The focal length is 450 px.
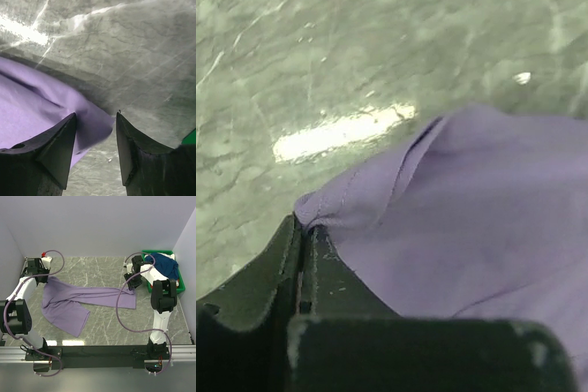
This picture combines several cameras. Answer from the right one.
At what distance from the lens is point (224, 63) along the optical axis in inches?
10.31

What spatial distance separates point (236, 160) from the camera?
0.270m

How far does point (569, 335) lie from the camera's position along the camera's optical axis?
0.255 meters

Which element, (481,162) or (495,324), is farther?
(481,162)

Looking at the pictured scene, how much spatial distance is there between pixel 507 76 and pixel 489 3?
0.136ft

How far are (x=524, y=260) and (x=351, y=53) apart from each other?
0.147m

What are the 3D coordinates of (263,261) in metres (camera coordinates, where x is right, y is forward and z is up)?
(-0.029, 0.100, -0.015)

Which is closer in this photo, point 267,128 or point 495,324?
point 495,324

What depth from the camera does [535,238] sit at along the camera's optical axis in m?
0.231

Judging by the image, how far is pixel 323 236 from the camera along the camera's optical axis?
12.1 centimetres

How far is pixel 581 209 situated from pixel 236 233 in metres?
0.193

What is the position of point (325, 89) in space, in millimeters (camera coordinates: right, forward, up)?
(-39, 262, 63)

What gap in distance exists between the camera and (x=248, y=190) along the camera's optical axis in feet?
0.892

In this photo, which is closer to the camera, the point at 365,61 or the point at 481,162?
the point at 481,162

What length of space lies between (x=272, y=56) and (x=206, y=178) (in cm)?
8.6

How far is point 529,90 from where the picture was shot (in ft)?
0.852

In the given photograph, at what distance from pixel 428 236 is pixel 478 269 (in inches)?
1.29

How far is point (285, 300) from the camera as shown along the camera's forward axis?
8.1cm

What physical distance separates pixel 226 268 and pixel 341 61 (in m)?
0.147

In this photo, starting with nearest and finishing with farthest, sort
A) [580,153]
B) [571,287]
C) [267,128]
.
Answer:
[580,153]
[571,287]
[267,128]

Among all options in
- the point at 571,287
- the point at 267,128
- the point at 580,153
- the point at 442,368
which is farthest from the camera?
the point at 267,128

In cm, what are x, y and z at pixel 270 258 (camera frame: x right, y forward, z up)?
(-2.8, 10.2, -1.5)

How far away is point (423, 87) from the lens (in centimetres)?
26.1
